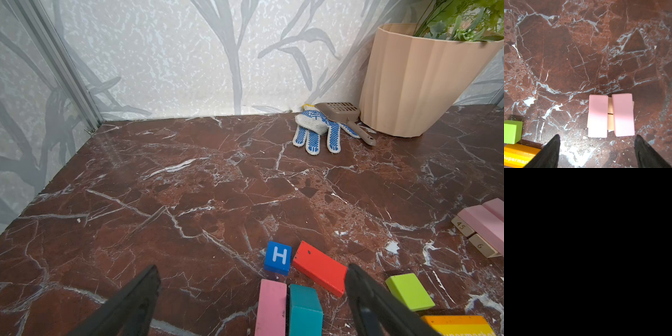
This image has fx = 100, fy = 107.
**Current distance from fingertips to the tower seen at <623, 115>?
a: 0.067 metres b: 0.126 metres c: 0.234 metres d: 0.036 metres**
a: 0.067 metres

